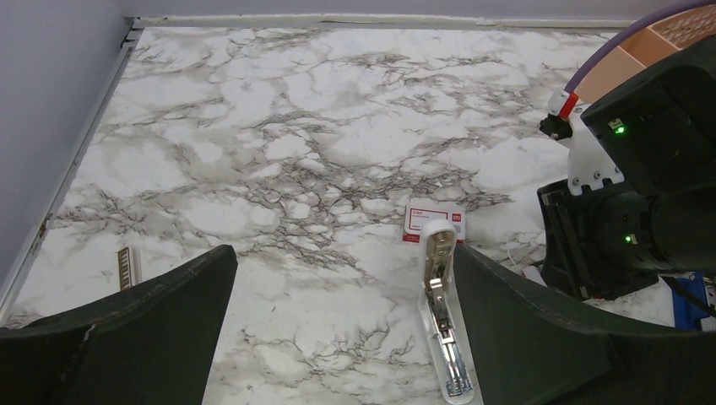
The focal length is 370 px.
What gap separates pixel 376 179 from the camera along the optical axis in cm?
45.6

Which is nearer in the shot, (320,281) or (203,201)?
(320,281)

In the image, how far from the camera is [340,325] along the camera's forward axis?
371 mm

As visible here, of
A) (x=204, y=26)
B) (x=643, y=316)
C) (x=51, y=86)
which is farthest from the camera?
(x=204, y=26)

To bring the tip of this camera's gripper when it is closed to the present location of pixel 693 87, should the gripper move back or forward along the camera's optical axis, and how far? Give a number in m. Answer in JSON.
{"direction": "forward", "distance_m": 0.023}

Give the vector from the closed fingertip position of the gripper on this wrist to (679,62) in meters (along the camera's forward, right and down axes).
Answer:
(0.026, 0.161, -0.089)

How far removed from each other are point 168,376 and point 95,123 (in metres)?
0.548

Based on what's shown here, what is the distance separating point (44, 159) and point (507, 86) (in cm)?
64.4

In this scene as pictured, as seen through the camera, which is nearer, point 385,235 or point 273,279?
point 273,279

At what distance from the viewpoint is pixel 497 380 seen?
0.103 m

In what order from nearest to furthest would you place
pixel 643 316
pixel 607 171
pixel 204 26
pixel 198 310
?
pixel 198 310 → pixel 607 171 → pixel 643 316 → pixel 204 26

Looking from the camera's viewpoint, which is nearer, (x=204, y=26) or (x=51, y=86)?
(x=51, y=86)

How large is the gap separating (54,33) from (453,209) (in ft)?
1.908

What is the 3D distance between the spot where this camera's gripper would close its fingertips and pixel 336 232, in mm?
272

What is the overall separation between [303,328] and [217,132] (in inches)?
11.34

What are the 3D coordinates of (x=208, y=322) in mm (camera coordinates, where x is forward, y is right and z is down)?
(121, -51, 38)

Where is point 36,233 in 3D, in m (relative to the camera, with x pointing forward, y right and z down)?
(0.439, -0.394, 0.032)

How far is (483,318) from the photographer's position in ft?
0.378

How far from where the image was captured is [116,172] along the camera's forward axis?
46.0cm

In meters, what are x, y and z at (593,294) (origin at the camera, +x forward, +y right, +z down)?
(0.283, 0.181, 0.069)

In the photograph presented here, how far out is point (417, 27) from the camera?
60.6 centimetres

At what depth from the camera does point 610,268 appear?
279mm

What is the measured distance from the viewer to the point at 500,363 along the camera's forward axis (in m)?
0.101

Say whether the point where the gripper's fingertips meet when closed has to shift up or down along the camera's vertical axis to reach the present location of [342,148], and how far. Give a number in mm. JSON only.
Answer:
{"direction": "up", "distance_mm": 95}

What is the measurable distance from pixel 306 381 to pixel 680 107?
0.343m

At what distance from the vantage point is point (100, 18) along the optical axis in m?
0.577

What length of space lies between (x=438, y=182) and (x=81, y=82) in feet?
1.775
